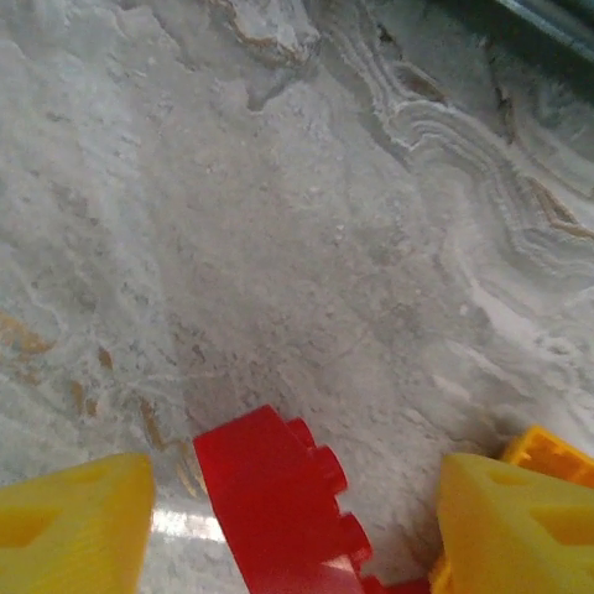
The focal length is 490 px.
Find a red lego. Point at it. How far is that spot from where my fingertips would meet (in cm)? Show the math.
Where the fingertips would meet: pixel (295, 480), depth ≈ 9.3 cm
Red lego: pixel (270, 520), depth ≈ 8.4 cm
Ahead = object depth − fingertip depth = 8.4 − 9.3 = -0.9 cm
Right of the fingertips ≈ -0.4 cm
Down from the fingertips ≈ 0.4 cm
Straight-line distance = √(ahead² + right² + down²) = √((-0.9)² + (-0.4)² + 0.4²) = 1.1 cm
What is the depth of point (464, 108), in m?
0.121
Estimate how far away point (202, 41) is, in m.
0.101
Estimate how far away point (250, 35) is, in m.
0.104
